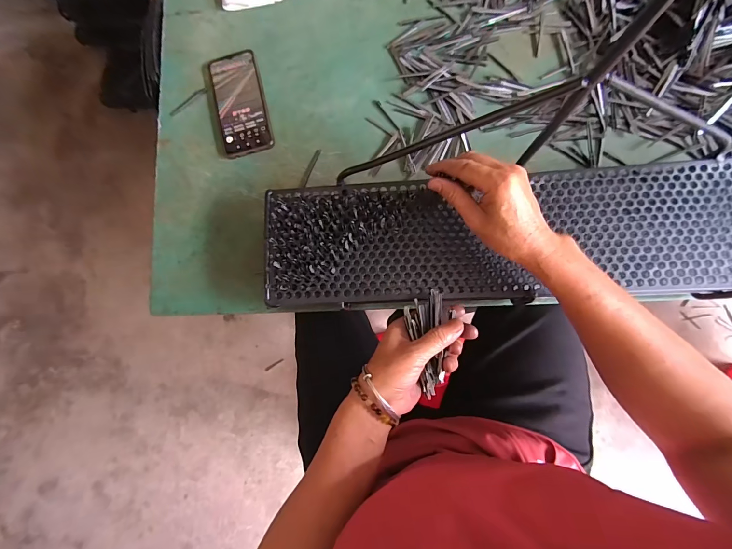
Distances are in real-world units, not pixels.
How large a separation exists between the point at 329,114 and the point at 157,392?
1102 millimetres

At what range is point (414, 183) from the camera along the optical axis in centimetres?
39.7

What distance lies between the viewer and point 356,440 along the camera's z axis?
308 millimetres

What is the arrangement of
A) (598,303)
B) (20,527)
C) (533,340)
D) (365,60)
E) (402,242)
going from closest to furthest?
(598,303)
(402,242)
(533,340)
(365,60)
(20,527)

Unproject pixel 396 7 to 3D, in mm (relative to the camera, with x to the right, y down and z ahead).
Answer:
(46, -406, 505)

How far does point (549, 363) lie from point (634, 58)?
0.426m

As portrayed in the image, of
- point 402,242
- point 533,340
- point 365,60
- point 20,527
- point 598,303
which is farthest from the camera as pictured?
point 20,527

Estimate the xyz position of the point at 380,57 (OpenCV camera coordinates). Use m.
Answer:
(0.022, -0.323, 0.494)

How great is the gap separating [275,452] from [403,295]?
2.915 ft

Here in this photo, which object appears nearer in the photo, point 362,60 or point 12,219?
point 362,60

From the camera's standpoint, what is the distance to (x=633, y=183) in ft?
1.219

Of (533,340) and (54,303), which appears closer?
(533,340)

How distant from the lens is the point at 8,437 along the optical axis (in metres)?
1.152

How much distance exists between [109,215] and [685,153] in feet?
4.984

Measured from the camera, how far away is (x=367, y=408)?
306mm

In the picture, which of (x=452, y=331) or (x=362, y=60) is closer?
(x=452, y=331)

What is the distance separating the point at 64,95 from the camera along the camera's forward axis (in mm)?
1346

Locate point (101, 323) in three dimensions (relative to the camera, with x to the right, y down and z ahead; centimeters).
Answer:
(-92.7, 17.4, 115.9)

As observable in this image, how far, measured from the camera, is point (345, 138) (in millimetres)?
487

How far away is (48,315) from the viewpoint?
3.889ft

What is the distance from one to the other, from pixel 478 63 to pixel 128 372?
1368mm

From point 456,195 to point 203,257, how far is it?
360 millimetres

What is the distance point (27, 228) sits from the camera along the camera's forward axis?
117.3 cm
